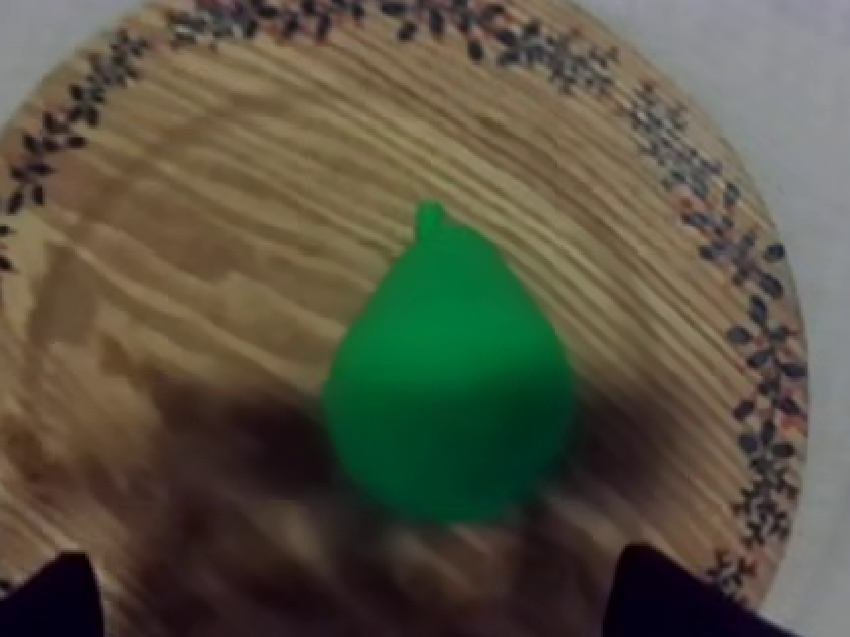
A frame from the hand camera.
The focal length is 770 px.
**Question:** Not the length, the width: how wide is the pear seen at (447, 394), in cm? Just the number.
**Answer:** 6.6

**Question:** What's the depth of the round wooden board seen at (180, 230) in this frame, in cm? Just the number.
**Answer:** 25.4

